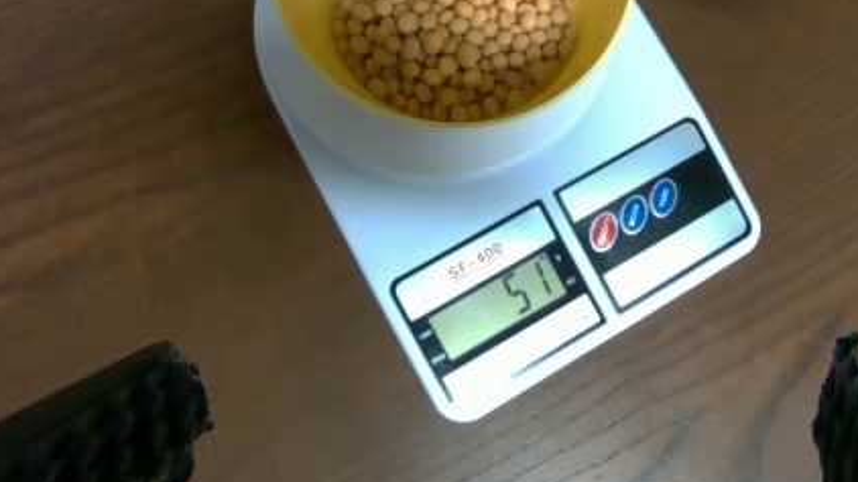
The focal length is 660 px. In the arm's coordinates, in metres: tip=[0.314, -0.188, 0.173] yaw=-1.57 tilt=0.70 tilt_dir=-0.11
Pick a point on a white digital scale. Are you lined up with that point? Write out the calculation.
White digital scale: pixel (521, 259)
Where the gripper would land if it went straight down: (470, 348)
Gap right in the image ≈ 0.019 m
Gap up in the image ≈ 0.033 m
Image right, in the arm's axes = (cos(yaw), sin(yaw)) = (cos(-1.57), sin(-1.57)) = (0.001, -1.000)
Image up, in the arm's axes = (-sin(yaw), cos(yaw)) = (1.000, 0.001)
Move = gap right · image right + gap up · image up = 0.019 · (0.001, -1.000) + 0.033 · (1.000, 0.001) = (0.033, -0.019) m
Goal = tip + move = (0.314, -0.188) + (0.033, -0.019) = (0.347, -0.207) m
Length of the move = √(0.033² + (-0.019)²) = 0.038 m
Lined up (within 0.02 m)? 0.038 ≥ 0.02, so no
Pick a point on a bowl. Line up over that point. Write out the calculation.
Bowl: pixel (395, 141)
Where the gripper would land if it went straight down: (470, 348)
Gap right in the image ≈ -0.028 m
Gap up in the image ≈ 0.068 m
Image right, in the arm's axes = (cos(yaw), sin(yaw)) = (cos(-1.57), sin(-1.57)) = (0.001, -1.000)
Image up, in the arm's axes = (-sin(yaw), cos(yaw)) = (1.000, 0.001)
Move = gap right · image right + gap up · image up = -0.028 · (0.001, -1.000) + 0.068 · (1.000, 0.001) = (0.068, 0.028) m
Goal = tip + move = (0.314, -0.188) + (0.068, 0.028) = (0.382, -0.160) m
Length of the move = √(0.068² + 0.028²) = 0.074 m
Lined up before moving (within 0.02 m)? 0.074 ≥ 0.02, so no
